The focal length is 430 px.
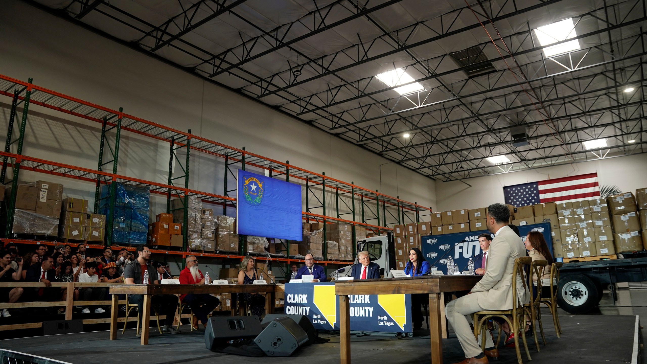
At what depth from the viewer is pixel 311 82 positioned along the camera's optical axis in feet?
45.3

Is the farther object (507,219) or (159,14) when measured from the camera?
(159,14)

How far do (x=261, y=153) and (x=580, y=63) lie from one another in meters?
10.4

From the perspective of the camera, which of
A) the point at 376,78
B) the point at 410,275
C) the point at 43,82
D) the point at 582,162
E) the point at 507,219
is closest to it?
the point at 507,219

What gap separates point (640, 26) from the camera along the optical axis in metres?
11.3

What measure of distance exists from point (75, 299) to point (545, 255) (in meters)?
7.96

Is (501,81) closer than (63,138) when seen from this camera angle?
No

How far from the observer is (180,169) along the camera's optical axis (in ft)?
39.8

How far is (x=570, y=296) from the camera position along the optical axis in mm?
8195

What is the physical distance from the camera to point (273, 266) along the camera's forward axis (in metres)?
13.7

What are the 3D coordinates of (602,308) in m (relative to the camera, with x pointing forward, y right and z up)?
(9.23, 6.03, -2.74)

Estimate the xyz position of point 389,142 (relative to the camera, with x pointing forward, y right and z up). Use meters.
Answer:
(19.48, 3.00, 1.78)

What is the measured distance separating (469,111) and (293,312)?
1257 cm

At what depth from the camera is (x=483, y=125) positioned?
58.4ft

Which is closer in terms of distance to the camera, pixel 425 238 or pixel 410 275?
pixel 410 275

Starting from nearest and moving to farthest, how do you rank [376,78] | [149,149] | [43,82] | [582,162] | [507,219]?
[507,219] → [43,82] → [149,149] → [376,78] → [582,162]

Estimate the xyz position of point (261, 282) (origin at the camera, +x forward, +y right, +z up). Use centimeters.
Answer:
(700, -102, -165)

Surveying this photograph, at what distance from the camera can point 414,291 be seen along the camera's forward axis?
3502 millimetres

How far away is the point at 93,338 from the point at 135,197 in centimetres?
439

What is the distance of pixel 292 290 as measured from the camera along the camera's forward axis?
671cm

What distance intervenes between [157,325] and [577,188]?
19971 millimetres

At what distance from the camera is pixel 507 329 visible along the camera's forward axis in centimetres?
495

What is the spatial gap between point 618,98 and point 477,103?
489 centimetres
